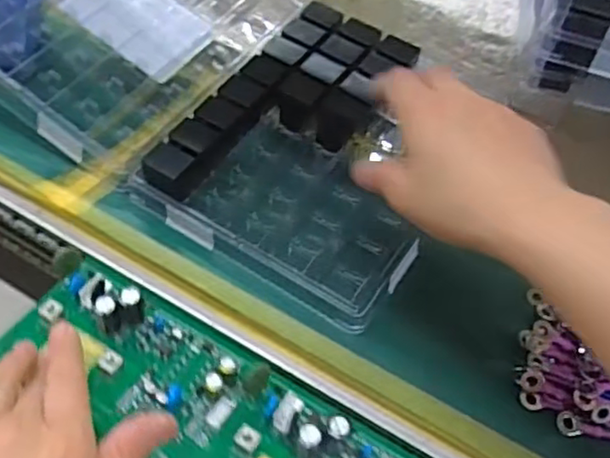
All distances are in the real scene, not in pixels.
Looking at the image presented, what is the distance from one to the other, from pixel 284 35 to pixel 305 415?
0.879ft

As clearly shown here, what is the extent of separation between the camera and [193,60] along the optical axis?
47.2cm

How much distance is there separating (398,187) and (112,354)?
0.565 feet

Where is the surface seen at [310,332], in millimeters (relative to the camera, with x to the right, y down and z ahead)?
(3, 57, 349)

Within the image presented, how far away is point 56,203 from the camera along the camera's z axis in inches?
15.37

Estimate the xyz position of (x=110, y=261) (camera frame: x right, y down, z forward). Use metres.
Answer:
(-0.116, 0.019, 0.375)

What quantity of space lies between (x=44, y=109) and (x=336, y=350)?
0.242 m

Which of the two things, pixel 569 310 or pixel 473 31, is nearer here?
pixel 569 310

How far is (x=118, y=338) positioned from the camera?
0.352 meters

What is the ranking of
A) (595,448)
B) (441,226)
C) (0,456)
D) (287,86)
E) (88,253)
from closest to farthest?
1. (0,456)
2. (441,226)
3. (595,448)
4. (88,253)
5. (287,86)

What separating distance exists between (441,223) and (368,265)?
90 mm

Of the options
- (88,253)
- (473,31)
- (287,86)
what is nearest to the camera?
(88,253)

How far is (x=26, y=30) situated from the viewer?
1.447ft

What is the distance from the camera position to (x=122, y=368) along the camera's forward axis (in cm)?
34.0

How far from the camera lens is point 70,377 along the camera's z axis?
0.287 metres

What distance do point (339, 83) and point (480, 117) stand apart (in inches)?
5.77

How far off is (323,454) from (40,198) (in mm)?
228

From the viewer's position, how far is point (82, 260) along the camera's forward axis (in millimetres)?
381

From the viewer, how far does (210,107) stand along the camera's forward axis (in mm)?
416

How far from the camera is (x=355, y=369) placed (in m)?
0.343

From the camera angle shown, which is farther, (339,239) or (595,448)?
(339,239)

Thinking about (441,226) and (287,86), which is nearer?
(441,226)

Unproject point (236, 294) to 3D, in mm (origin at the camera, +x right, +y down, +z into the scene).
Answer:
(-38, 37, 357)
